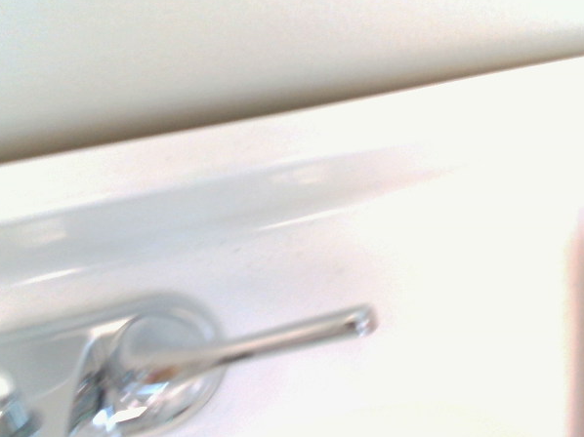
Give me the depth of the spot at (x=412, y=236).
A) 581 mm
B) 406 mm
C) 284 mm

C

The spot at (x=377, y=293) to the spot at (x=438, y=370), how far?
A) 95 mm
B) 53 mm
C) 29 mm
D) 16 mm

B

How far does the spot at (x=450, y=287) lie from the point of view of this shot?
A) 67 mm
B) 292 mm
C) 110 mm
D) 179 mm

B

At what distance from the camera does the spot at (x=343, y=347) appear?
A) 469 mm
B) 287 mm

B

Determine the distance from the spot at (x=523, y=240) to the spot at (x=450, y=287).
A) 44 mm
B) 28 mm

A

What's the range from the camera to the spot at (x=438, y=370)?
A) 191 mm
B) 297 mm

B

